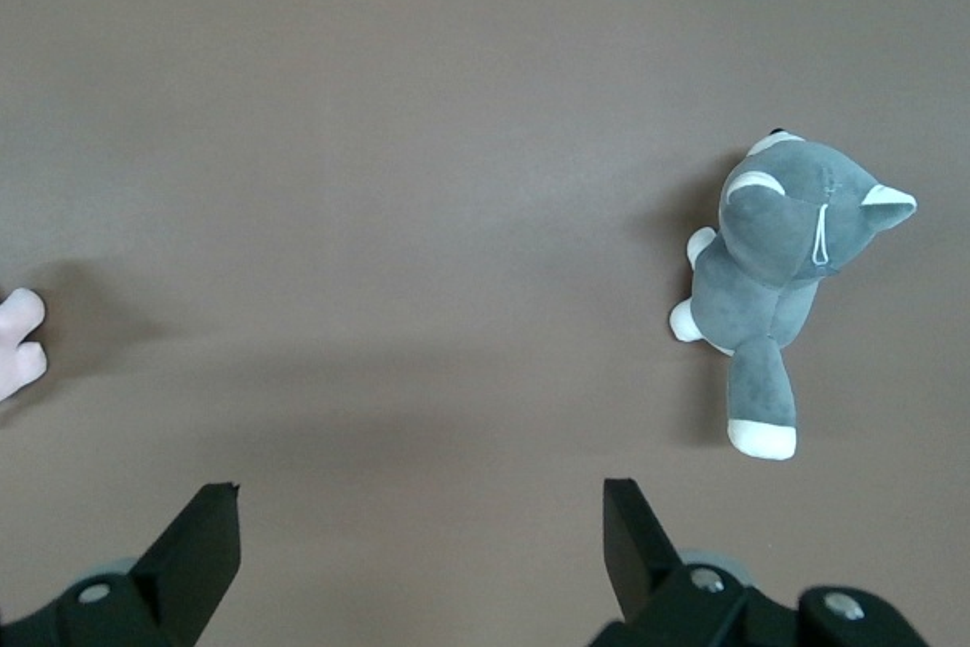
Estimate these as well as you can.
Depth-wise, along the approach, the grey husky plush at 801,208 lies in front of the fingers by 30.5 centimetres.
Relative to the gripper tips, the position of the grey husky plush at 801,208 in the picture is higher.
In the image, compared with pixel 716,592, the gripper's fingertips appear higher.
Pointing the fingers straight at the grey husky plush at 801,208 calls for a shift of 26.8 centimetres right and 6.8 centimetres up.
